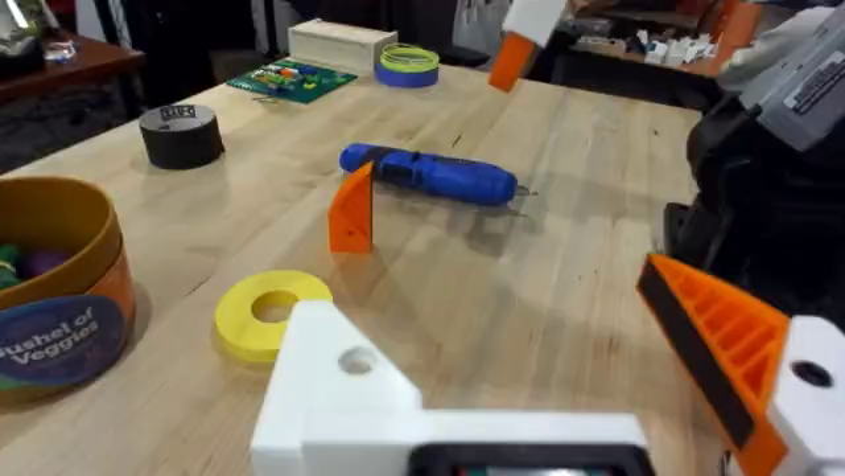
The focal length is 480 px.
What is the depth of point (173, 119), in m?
0.576
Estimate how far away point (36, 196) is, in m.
0.351
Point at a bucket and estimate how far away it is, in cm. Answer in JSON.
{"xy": [60, 304], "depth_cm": 27.8}
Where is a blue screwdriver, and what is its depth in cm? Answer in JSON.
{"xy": [429, 172], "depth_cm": 53.0}
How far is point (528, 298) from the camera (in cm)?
42.3
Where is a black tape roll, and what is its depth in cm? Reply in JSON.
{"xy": [181, 135], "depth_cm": 54.9}
